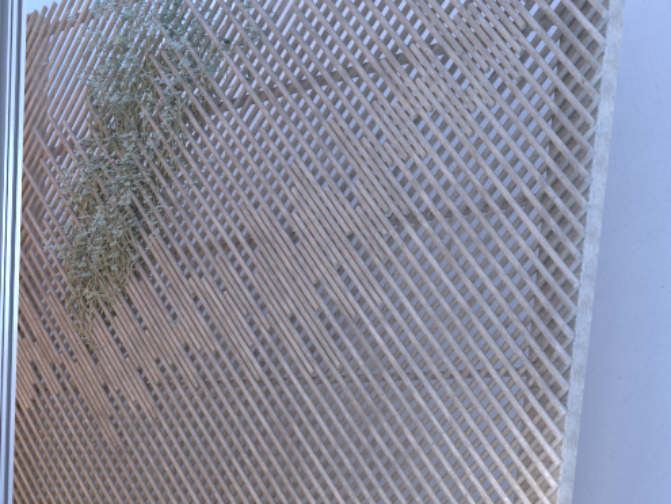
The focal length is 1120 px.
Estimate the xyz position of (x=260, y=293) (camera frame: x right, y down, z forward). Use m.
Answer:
(-0.42, 0.23, 6.75)

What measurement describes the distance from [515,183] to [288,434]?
5.89 ft

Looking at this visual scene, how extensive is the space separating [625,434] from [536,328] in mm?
1049

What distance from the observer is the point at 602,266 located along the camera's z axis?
6530 millimetres

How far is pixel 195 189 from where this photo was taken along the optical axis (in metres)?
7.31

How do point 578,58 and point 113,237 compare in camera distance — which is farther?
point 113,237

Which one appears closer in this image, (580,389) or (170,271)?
(580,389)

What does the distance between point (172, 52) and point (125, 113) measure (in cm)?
49

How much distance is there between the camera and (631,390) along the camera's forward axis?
20.2 ft

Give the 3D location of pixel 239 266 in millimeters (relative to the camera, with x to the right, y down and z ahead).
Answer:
(-556, 93, 7008)

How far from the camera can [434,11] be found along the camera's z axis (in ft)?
21.0

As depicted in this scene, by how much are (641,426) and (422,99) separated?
1948mm

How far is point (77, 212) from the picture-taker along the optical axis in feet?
27.0

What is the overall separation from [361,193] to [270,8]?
1.37 metres

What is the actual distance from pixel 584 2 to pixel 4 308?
2.91 m

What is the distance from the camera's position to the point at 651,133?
21.4ft

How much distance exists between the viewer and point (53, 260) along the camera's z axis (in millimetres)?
8344

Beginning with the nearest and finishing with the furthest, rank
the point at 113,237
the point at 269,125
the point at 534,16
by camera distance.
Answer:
the point at 534,16 < the point at 269,125 < the point at 113,237

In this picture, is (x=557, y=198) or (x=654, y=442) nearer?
(x=557, y=198)

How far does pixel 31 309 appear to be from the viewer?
8295 millimetres

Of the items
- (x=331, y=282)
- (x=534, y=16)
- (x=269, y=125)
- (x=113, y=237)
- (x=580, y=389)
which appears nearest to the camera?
(x=580, y=389)

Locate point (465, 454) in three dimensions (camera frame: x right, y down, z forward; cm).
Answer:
(63, 92, 558)

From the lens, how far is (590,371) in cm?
640
